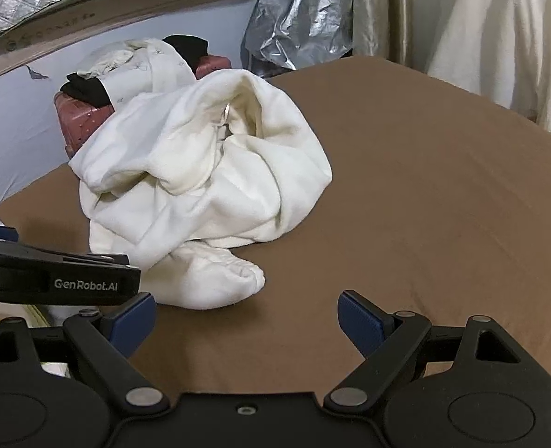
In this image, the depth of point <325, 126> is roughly 0.612m.
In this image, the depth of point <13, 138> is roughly 0.852m.
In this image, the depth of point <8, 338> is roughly 0.068m.
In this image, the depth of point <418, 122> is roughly 0.610m.
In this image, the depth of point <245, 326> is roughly 0.347m.
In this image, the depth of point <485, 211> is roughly 0.431m.
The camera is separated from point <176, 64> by 0.725m.
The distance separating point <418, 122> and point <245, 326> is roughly 0.494m.
